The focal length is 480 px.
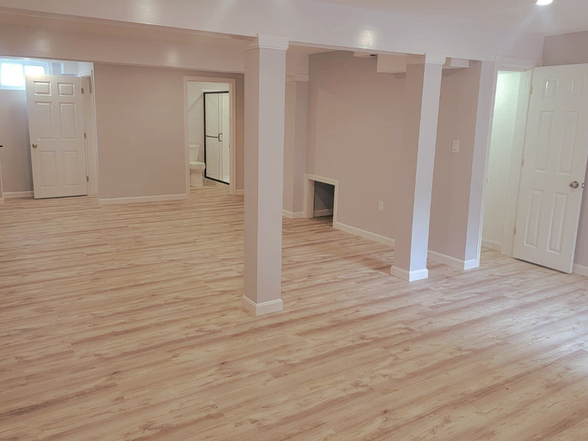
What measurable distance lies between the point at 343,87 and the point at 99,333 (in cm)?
429

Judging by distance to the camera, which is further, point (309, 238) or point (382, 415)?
point (309, 238)

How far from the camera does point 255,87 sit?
135 inches

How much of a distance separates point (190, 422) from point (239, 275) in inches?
88.0

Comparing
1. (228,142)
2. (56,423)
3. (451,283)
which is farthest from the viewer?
(228,142)

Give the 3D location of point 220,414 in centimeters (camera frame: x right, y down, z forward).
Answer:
(-39, 102, 252)

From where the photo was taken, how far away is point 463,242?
496 cm

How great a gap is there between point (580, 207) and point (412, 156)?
6.01ft

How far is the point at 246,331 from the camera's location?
349cm

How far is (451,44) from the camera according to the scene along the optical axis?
434 cm

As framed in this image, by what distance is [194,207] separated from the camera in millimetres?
7834

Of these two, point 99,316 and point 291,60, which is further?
point 291,60

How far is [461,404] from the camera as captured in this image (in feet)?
8.74

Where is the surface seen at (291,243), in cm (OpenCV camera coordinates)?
(-3, 28, 585)

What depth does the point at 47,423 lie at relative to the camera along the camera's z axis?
2.41 meters

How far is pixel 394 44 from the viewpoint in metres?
4.03

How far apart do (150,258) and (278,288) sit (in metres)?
1.91

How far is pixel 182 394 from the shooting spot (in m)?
2.69

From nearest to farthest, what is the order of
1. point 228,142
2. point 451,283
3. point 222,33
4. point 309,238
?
point 222,33, point 451,283, point 309,238, point 228,142

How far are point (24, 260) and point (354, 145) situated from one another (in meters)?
4.00

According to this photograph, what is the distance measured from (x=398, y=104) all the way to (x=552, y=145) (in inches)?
64.6

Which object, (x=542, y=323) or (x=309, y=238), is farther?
(x=309, y=238)

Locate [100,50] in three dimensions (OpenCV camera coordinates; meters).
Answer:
(-2.23, -1.97, 5.54)
